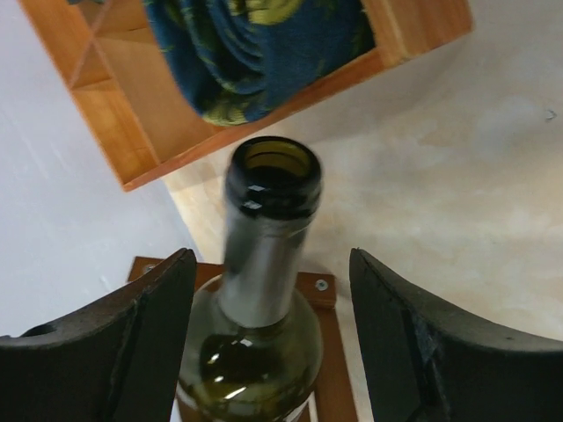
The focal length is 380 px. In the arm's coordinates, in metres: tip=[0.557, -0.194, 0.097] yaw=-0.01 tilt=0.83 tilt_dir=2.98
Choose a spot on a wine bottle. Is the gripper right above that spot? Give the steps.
Wine bottle: at (267, 264)
Spot straight below the gripper: (272, 260)
Gap right in the picture: about 0.015 m
Gap up in the picture: about 0.024 m
Picture right, in the arm's axes = (cos(yaw), sin(yaw)) = (cos(-0.01), sin(-0.01)) = (1.000, -0.010)
Picture up, in the arm's axes = (-sin(yaw), cos(yaw)) = (0.010, 1.000)
Move = gap right * picture right + gap up * picture up = 0.015 * (1.000, -0.010) + 0.024 * (0.010, 1.000) = (0.015, 0.024) m
Goal = tip + move = (0.557, -0.194) + (0.015, 0.024) = (0.572, -0.170) m
Length of the move = sqrt(0.015^2 + 0.024^2) = 0.028 m
Lined up (within 0.02 m)? 0.028 >= 0.02, so no
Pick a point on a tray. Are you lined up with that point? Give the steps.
Tray: at (113, 114)
Spot straight below the gripper: (272, 260)
Gap right in the picture: about -0.215 m
Gap up in the picture: about -0.035 m, after correcting for the viewing angle (in raw pixels, the point is above the landing spot)
Picture right, in the arm's axes = (cos(yaw), sin(yaw)) = (cos(-0.01), sin(-0.01)) = (1.000, -0.010)
Picture up, in the arm's axes = (-sin(yaw), cos(yaw)) = (0.010, 1.000)
Move = gap right * picture right + gap up * picture up = -0.215 * (1.000, -0.010) + (-0.035) * (0.010, 1.000) = (-0.215, -0.033) m
Goal = tip + move = (0.557, -0.194) + (-0.215, -0.033) = (0.342, -0.227) m
Length of the move = sqrt((-0.215)^2 + (-0.033)^2) = 0.218 m
Lined up (within 0.02 m)? 0.218 >= 0.02, so no
